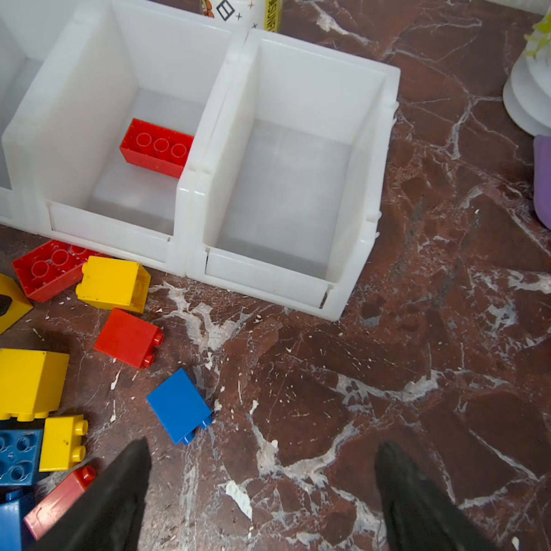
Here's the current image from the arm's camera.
Facing the lens head-on, would the blue brick at (180, 405) be off to your left or right?
Right.
If only the right half of the picture were kept, would the long red brick at (157, 148) be cropped out?
Yes.
After rotating the image 180 degrees, would the blue brick at (180, 405) be shown higher than the long red brick at (157, 148)?
Yes.
